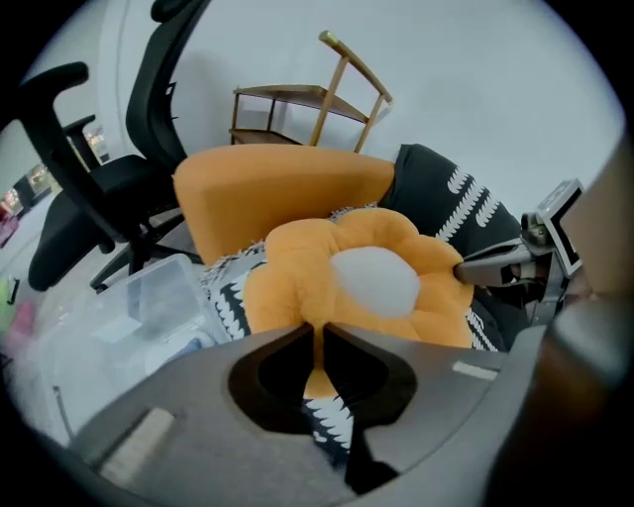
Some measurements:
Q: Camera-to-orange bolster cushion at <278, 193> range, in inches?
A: Somewhere near 8.2 inches.
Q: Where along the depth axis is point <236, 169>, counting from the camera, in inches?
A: I'd estimate 6.0 inches.
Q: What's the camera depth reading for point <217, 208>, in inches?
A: Its depth is about 6.3 inches.
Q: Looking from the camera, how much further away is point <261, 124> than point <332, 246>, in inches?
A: 20.4 inches more distance.
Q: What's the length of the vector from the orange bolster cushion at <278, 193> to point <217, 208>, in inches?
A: About 3.5 inches, straight-line.
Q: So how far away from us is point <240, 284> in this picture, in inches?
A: Roughly 8.5 inches from the viewpoint.
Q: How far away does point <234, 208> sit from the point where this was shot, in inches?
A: 6.9 inches from the camera.
